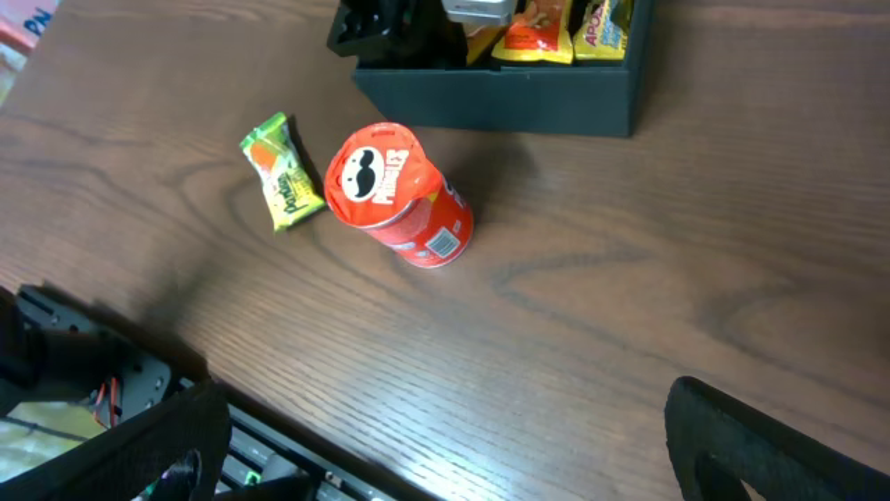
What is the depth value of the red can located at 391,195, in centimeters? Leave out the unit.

27.2

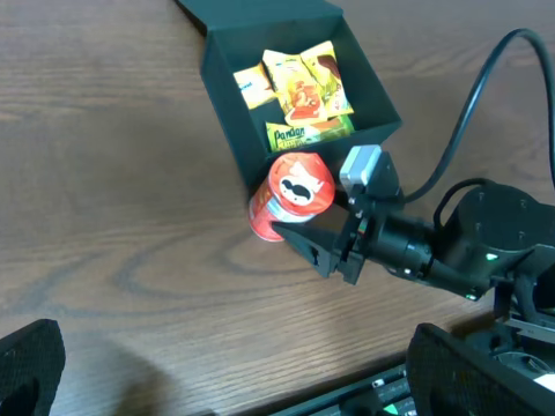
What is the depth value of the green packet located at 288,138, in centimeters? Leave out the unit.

49.0

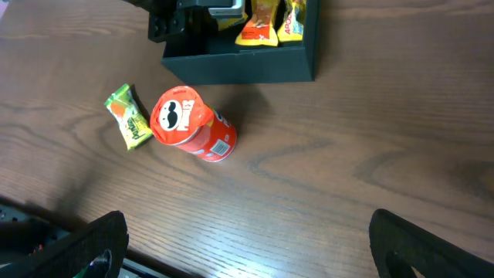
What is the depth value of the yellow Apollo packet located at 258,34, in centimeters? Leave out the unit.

36.4

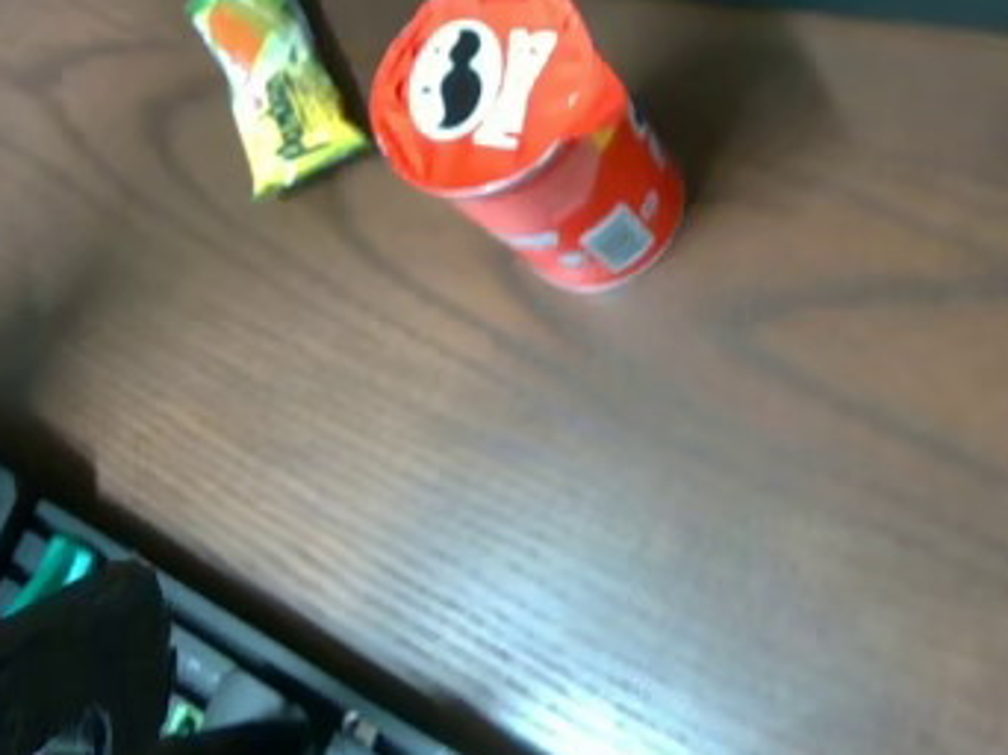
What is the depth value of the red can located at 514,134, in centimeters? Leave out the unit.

26.7

